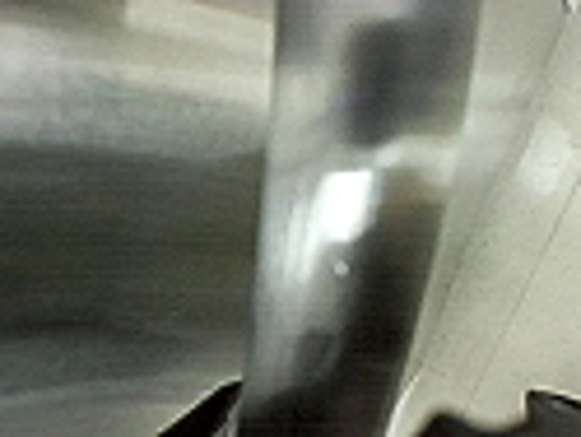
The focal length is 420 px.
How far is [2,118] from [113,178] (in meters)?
0.040

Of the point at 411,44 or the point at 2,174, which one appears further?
the point at 2,174

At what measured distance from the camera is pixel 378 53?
7.3 centimetres

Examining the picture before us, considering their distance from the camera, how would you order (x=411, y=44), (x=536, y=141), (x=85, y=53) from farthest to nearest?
(x=536, y=141) → (x=85, y=53) → (x=411, y=44)

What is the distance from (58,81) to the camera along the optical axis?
0.474ft

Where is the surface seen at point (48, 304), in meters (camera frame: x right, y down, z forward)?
(-0.097, 0.035, 0.178)

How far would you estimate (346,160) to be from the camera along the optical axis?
0.076m

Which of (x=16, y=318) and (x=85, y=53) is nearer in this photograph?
(x=85, y=53)

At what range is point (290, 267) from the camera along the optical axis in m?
0.081

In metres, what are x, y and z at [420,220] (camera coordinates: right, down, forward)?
(0.026, 0.000, 0.082)

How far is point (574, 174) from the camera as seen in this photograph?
0.677m

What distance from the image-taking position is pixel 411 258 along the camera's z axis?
3.38 inches

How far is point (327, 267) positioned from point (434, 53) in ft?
0.148

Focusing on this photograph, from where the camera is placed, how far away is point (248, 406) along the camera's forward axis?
93mm

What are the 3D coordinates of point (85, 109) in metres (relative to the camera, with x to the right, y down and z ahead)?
(-0.071, -0.038, 0.153)

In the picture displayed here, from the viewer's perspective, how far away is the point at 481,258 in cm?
75.8

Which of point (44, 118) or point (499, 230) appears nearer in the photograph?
point (44, 118)

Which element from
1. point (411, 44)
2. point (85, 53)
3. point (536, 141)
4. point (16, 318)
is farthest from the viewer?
point (536, 141)

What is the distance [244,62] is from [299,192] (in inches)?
4.61

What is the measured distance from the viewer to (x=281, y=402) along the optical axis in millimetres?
89

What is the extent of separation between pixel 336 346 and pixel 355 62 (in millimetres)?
55

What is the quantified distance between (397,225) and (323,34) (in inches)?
1.49

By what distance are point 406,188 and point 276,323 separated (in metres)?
0.037
